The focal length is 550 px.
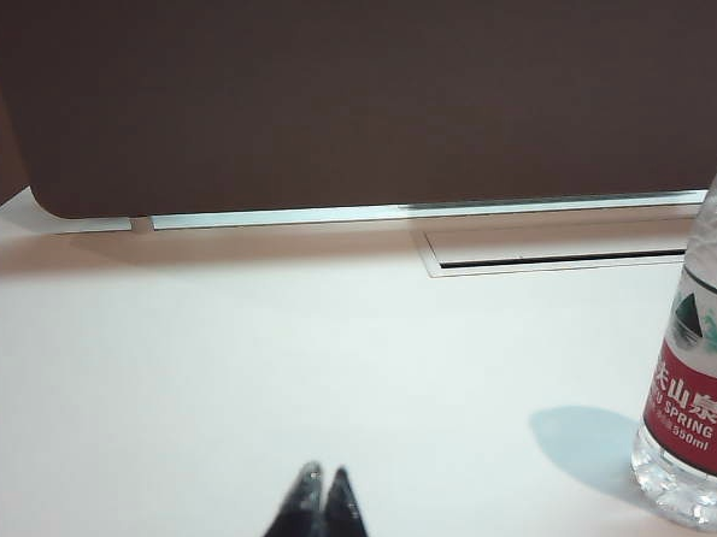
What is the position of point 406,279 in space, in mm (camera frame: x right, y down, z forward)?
(46, 11, 522)

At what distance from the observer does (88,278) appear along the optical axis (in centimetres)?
54.5

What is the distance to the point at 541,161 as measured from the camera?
635 mm

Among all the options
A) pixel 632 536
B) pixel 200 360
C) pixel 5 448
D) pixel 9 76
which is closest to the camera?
pixel 632 536

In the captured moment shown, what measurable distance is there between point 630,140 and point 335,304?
40.8 cm

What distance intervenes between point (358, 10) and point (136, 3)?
0.21 metres

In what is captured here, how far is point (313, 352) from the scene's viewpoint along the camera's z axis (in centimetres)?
42.2

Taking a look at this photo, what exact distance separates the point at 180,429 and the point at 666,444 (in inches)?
11.00

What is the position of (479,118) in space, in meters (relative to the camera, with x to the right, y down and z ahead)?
(0.133, -0.166, 0.603)

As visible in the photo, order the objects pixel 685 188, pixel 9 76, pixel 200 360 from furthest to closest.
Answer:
pixel 685 188, pixel 9 76, pixel 200 360

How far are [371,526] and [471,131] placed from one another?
1.482ft

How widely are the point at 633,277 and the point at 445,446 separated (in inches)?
11.63

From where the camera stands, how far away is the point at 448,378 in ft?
1.27

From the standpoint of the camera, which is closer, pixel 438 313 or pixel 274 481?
pixel 274 481

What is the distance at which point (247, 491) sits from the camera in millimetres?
305

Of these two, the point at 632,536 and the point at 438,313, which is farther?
the point at 438,313

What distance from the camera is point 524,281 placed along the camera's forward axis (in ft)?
1.68

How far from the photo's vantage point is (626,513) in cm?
28.2

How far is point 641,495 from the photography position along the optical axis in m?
0.29

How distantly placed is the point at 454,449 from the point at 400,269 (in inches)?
9.57

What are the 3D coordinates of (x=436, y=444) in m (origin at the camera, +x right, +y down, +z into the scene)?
(0.048, 0.107, 0.330)

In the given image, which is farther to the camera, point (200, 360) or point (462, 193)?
point (462, 193)

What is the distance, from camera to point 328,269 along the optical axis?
0.55m
